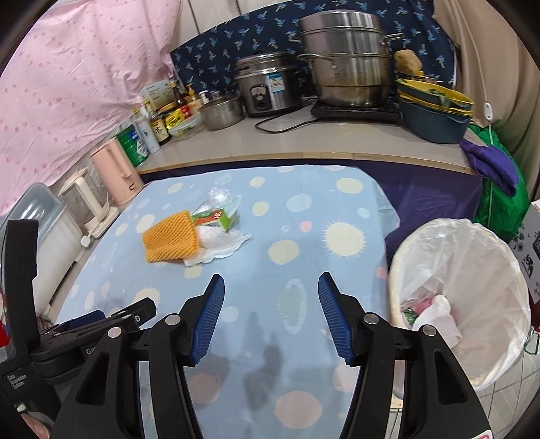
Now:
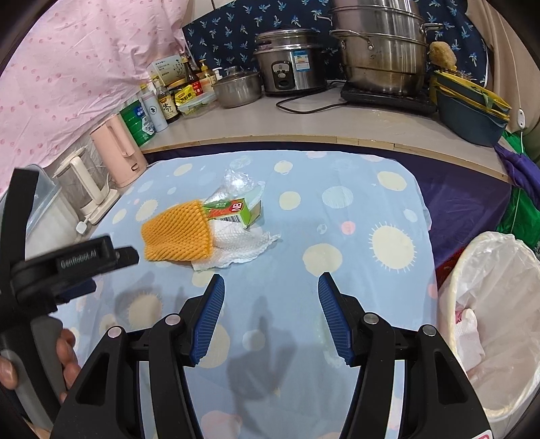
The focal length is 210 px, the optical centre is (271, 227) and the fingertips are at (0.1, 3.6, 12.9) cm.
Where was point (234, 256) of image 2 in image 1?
[215, 253]
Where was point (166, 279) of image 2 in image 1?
[163, 275]
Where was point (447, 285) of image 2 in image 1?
[393, 266]
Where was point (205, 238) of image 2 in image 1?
[192, 239]
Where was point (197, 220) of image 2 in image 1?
[186, 225]
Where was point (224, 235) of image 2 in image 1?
[208, 236]
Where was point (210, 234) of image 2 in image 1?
[197, 236]
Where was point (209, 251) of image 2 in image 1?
[196, 248]
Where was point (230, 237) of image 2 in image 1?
[211, 237]
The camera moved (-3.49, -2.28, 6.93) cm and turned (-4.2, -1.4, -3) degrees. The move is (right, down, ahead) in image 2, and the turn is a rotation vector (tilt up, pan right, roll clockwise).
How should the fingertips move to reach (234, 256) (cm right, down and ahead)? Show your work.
In image 1: (215, 253)
Lens distortion: small
Without the rotation = (215, 253) rotated by (4.2, 1.4, 3) degrees = (220, 235)
Parallax in y = 235 - 256 = -21 px
Pixels from centre = 235 - 227 = 8 px
Depth = (focal length * move down - pixels from centre * move ahead) / parallax = (210 * (-2.28) - 8 * 6.93) / (-21) = (-478.8 - 55.44) / (-21) = -534.24 / (-21) = 25.4 cm
Right of the camera ≈ -4.6 cm
Down from the camera ≈ 3.6 cm
From the fingertips = (right, down, depth) - fingertips = (-4.6, 3.6, 25.4) - (0.1, 3.6, 12.9) = (-4.7, 0.0, 12.5) cm
Would the fingertips close on that exact spot? no
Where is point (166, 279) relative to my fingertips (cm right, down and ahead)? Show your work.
In image 1: (163, 275)
Lens distortion: large, but it has little effect on this depth
Without the rotation = (163, 275) rotated by (4.2, 1.4, 3) degrees = (169, 253)
Parallax in y = 253 - 279 = -26 px
Pixels from centre = 253 - 227 = 26 px
Depth = (focal length * move down - pixels from centre * move ahead) / parallax = (210 * (-2.28) - 26 * 6.93) / (-26) = (-478.8 - 180.18) / (-26) = -658.98 / (-26) = 25.3 cm
Right of the camera ≈ -14.2 cm
Down from the camera ≈ 7.1 cm
From the fingertips = (right, down, depth) - fingertips = (-14.2, 7.1, 25.3) - (0.1, 3.6, 12.9) = (-14.3, 3.5, 12.4) cm
Would the fingertips close on that exact spot? no
